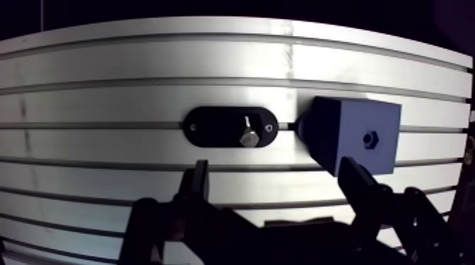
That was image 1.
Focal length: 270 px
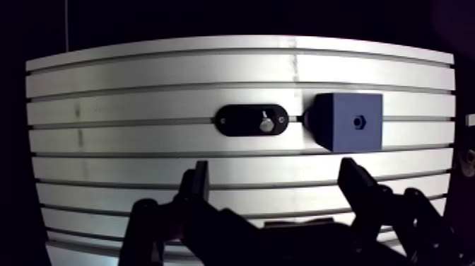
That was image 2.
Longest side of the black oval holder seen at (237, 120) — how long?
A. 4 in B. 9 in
A
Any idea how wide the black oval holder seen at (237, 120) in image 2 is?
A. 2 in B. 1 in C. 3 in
A
